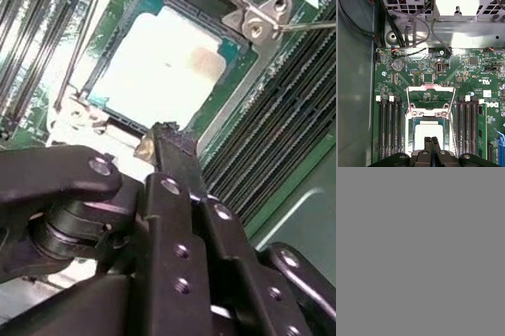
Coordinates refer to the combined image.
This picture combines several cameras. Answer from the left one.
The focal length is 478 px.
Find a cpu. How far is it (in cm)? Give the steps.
Location: (157, 70)
Opposite edges: (134, 121), (191, 21)
Span in pixels = √((191 − 134)² + (121 − 21)²) = 115 px
True span ≈ 4.9 cm
Distance from the camera = focal length × true span / span in pixels = 478 × 4.9 / 115 = 20.4 cm
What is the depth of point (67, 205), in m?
0.11
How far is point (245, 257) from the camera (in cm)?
11.0
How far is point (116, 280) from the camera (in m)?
0.09
